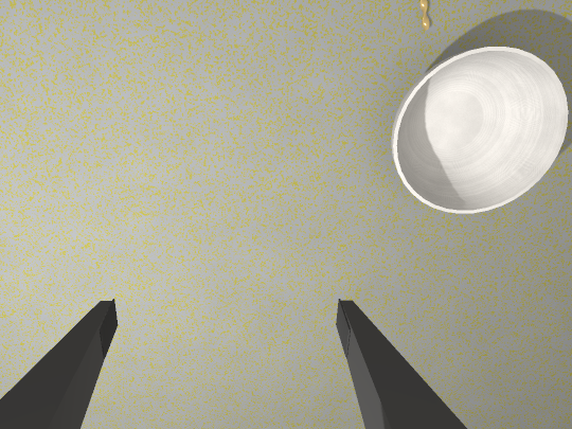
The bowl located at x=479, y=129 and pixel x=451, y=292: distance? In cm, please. 17.8
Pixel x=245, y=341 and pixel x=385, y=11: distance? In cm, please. 36.0
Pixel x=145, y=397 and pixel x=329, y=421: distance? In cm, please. 22.4
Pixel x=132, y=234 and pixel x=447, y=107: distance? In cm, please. 31.8
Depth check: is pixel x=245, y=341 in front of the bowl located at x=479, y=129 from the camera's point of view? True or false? false
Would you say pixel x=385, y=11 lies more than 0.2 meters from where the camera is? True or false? true
